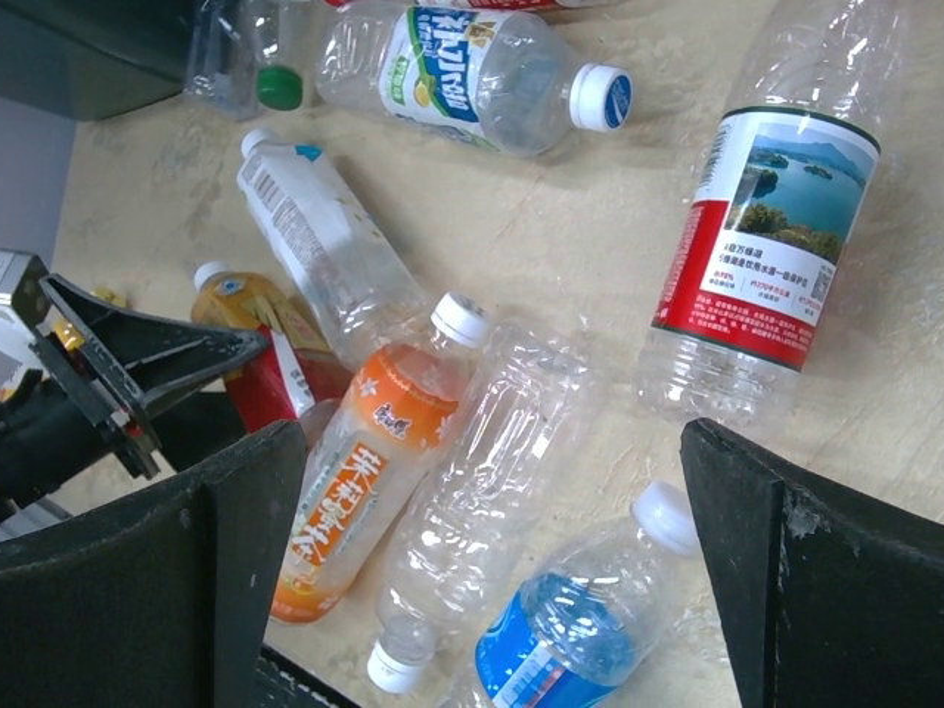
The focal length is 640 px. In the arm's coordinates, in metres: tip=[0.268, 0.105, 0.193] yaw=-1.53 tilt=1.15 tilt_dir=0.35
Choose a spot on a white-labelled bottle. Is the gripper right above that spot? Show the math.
White-labelled bottle: at (792, 158)
Going straight down, the gripper lands at: (717, 446)
Gap right in the image ≈ 0.052 m
Gap up in the image ≈ 0.101 m
Image right, in the arm's axes = (cos(yaw), sin(yaw)) = (cos(-1.53), sin(-1.53)) = (0.041, -0.999)
Image up, in the arm's axes = (-sin(yaw), cos(yaw)) = (0.999, 0.041)
Move = gap right × image right + gap up × image up = 0.052 × (0.041, -0.999) + 0.101 × (0.999, 0.041) = (0.103, -0.048) m
Goal = tip + move = (0.268, 0.105) + (0.103, -0.048) = (0.371, 0.057) m
Distance to move = √(0.103² + (-0.048)²) = 0.114 m
Lined up (within 0.02 m)? 0.114 ≥ 0.02, so no
